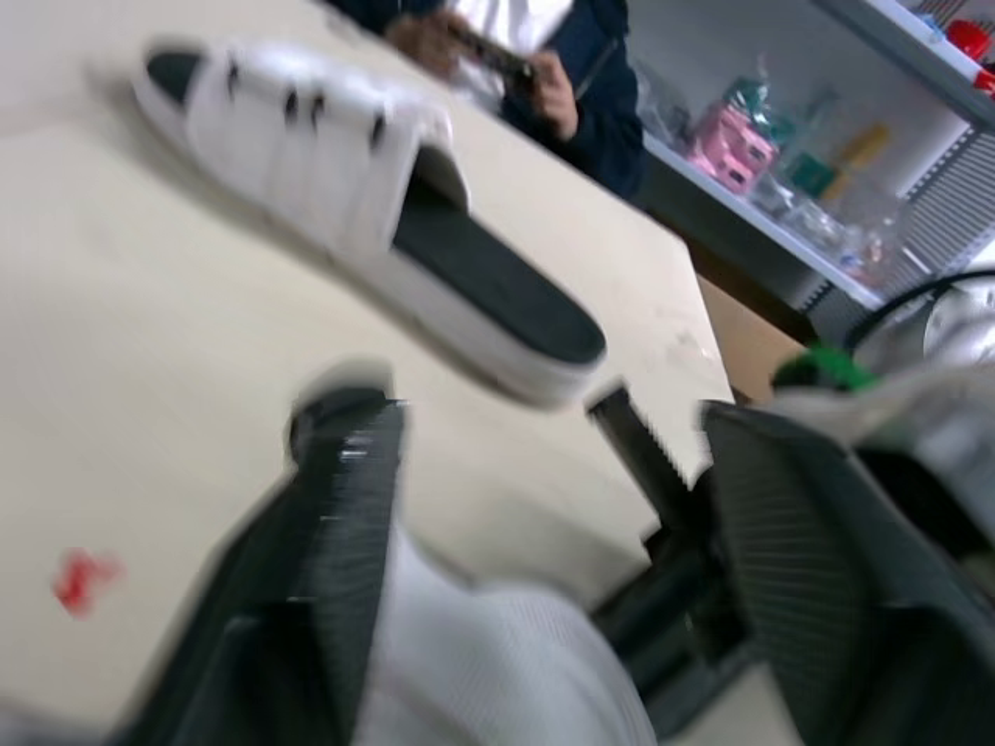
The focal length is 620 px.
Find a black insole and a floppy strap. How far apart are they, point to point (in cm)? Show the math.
Black insole: at (440, 237), depth ≈ 30.5 cm
Floppy strap: at (319, 140), depth ≈ 25.4 cm
Offset in the image plane ≈ 5.4 cm
Depth offset = 30.5 − 25.4 = 5.1 cm
Straight-line distance = √(offset in the image plane² + depth offset²) = √(5.4² + 5.1²) = 7.4 cm
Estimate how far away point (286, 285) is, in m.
0.26
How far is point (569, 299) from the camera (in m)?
0.34
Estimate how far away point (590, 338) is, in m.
0.32
